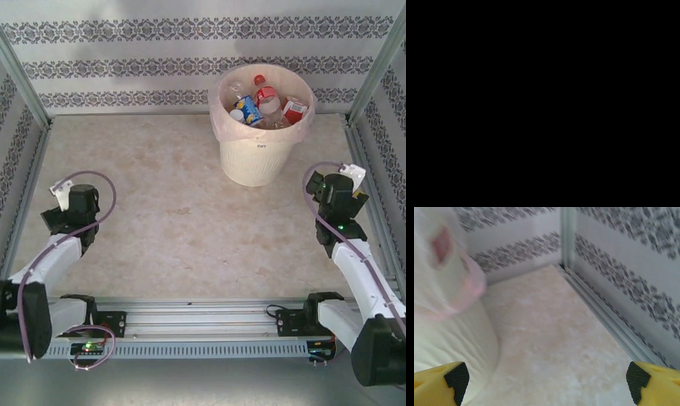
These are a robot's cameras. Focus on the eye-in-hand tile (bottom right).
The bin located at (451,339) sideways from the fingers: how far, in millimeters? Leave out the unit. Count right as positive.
-119
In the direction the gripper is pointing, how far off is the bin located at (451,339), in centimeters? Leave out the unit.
9.7
